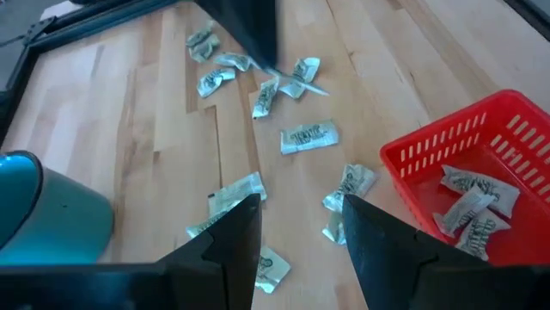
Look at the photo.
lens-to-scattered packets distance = 29 centimetres.
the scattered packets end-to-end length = 6 centimetres.
